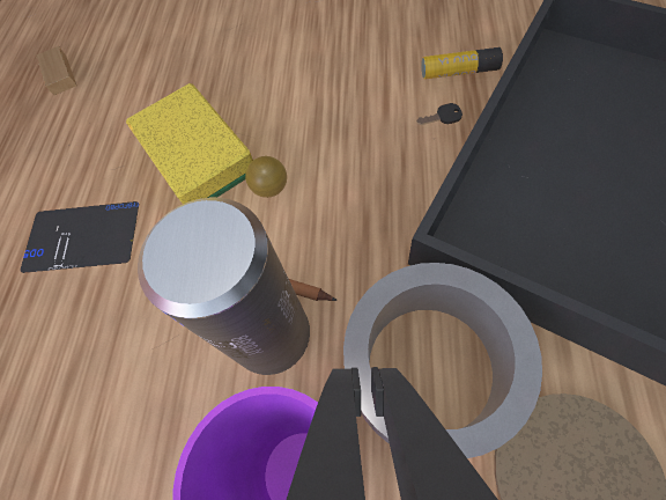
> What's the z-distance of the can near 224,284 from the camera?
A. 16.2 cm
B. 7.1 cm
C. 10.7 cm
A.
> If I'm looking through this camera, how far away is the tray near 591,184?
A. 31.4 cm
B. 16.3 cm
A.
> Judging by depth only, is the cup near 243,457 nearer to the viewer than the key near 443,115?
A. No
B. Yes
B.
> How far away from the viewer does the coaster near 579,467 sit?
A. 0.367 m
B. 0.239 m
B.
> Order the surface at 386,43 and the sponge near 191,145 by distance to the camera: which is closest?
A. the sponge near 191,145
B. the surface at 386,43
A.
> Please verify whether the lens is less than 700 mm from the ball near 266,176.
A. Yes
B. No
A.
